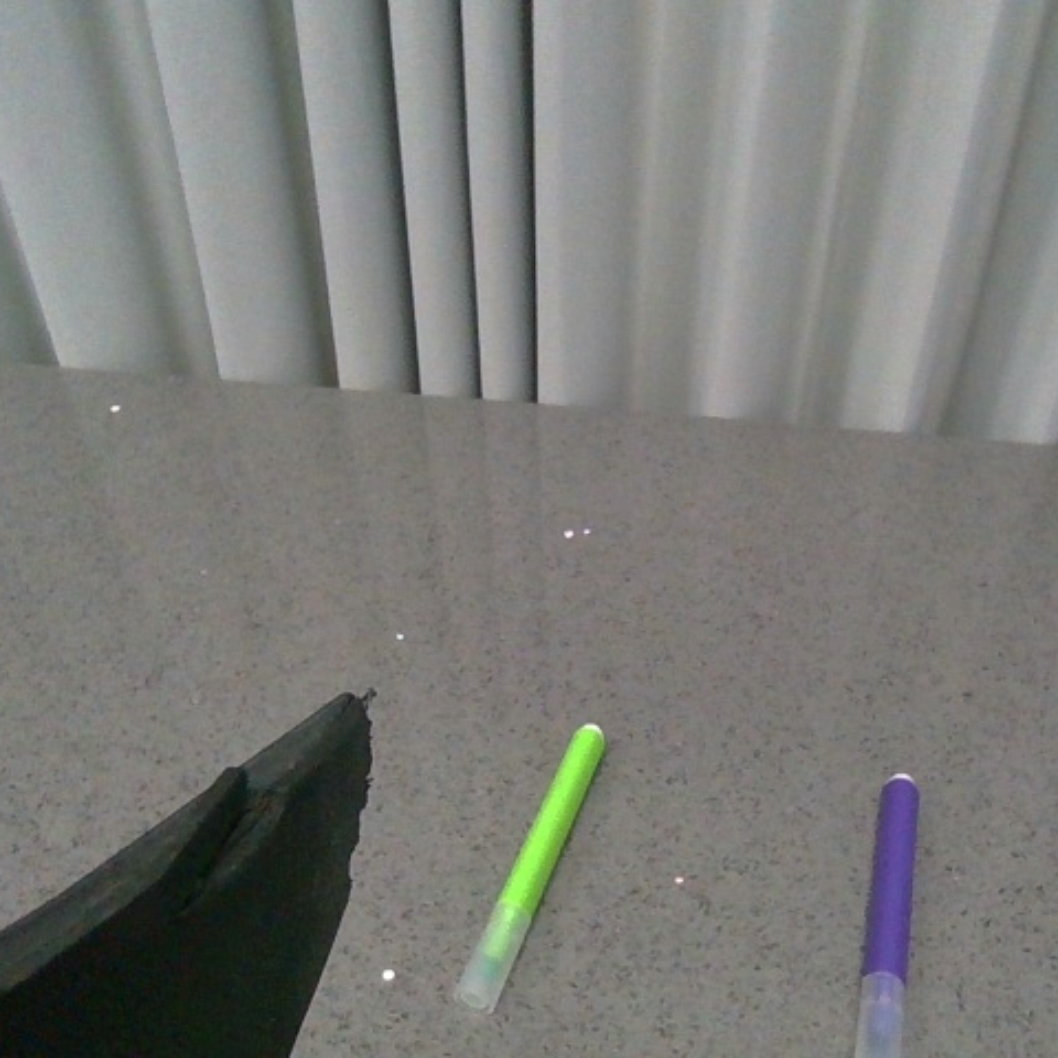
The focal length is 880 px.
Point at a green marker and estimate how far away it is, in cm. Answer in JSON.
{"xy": [538, 862], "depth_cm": 34.6}
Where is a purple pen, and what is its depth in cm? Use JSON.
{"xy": [889, 884], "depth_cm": 34.5}
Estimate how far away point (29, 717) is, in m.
0.414
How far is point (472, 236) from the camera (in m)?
0.647
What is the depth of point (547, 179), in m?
0.615
